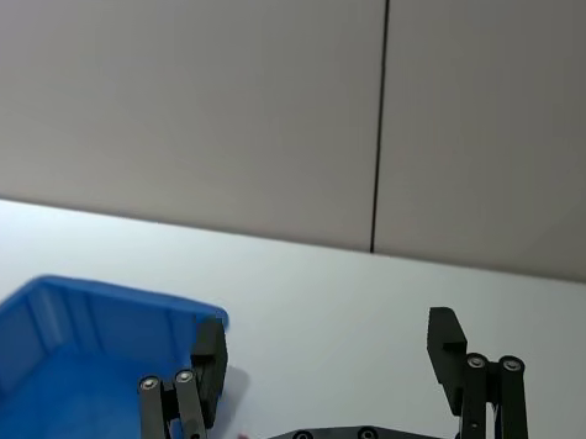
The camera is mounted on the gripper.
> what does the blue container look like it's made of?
It looks like molded plastic.
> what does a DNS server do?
It translates domain names into IP addresses so computers can find each other on a network.
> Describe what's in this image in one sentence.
An open black two-finger gripper is over a white surface, with a blue bin at the lower left and a plain greyish panel wall with a dark vertical seam behind.
> How far are the spot at pixel x=481, y=38 and the box at x=19, y=397 from each other? Give it in meters.
about 0.493 m
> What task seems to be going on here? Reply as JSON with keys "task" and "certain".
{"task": "possibly picking or placing items near a blue bin", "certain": false}
> Given the spot at pixel x=112, y=414 and the spot at pixel x=554, y=209, return the one farther from the camera.
the spot at pixel x=554, y=209
> Does the spot at pixel x=564, y=158 appear closer to the camera than the box at x=19, y=397 in this picture?
nope
